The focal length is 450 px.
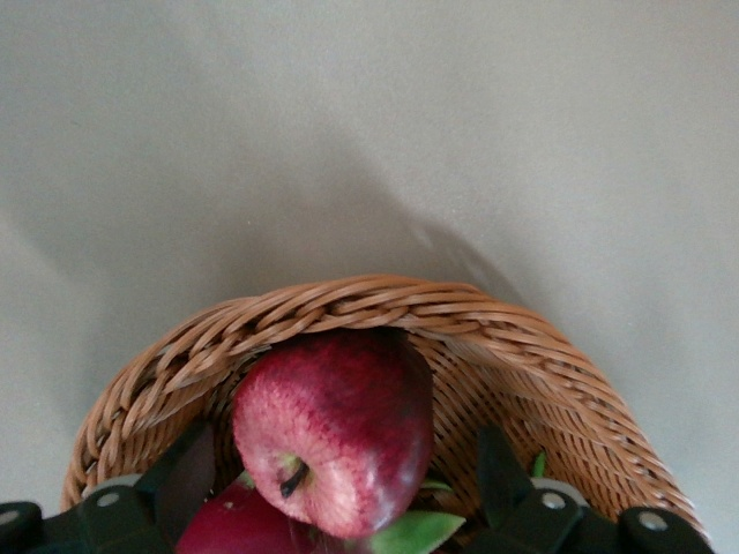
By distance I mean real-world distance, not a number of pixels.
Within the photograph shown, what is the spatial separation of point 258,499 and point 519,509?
0.11 m

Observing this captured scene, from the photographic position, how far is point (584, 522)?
0.10 metres

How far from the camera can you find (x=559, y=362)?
0.16 metres

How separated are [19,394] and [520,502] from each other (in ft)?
0.79

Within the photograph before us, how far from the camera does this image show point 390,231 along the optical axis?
0.21 meters

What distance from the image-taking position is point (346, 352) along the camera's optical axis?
153mm

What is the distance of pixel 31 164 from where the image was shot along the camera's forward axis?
184 mm

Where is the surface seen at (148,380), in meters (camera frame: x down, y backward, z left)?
(0.034, -0.152, 0.077)

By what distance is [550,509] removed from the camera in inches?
3.98

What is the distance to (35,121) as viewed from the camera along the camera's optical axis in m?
0.18

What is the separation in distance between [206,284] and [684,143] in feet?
0.75

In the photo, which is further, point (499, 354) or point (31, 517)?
point (499, 354)

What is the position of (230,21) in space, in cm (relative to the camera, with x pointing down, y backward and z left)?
(-10.1, -17.2, 5.5)

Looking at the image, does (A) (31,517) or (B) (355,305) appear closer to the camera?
(A) (31,517)

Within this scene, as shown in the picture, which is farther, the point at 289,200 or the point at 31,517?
the point at 289,200

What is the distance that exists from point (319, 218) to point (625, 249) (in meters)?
0.15

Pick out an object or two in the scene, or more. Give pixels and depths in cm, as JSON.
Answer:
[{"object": "dark-red apple", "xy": [335, 446], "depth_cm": 14.1}, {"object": "wicker basket", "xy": [381, 304], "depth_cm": 14.7}]

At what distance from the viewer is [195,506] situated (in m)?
0.14
